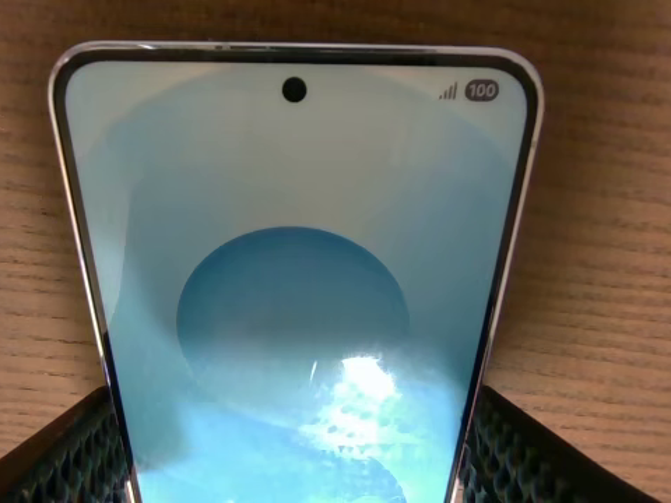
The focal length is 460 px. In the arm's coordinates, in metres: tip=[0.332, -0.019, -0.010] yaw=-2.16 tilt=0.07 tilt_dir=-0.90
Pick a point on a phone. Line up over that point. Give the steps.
Phone: at (295, 175)
Where the gripper would land: (296, 412)
Error right in the image ≈ 0.000 m
Error up in the image ≈ 0.053 m
Image right, in the arm's axes = (cos(yaw), sin(yaw)) = (cos(-2.16), sin(-2.16)) = (-0.556, -0.831)
Image up, in the arm's axes = (-sin(yaw), cos(yaw)) = (0.831, -0.556)
Move = error right × image right + error up × image up = 0.000 × (-0.556, -0.831) + 0.053 × (0.831, -0.556) = (0.044, -0.029) m
New position = tip + move = (0.332, -0.019) + (0.044, -0.029) = (0.376, -0.048) m
Length of the move = √(0.044² + (-0.029)²) = 0.053 m
Already lined up (within 0.02 m)? 0.053 ≥ 0.02, so no
